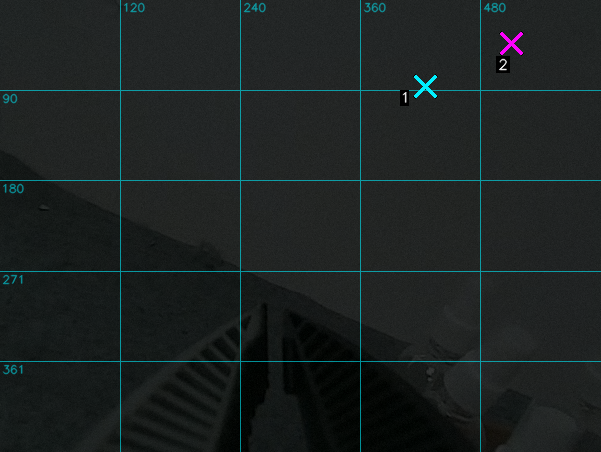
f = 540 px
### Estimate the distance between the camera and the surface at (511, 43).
Looks like 0.402 meters.

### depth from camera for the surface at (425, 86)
Approximately 0.429 meters.

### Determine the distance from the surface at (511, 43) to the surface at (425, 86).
approx 0.069 meters

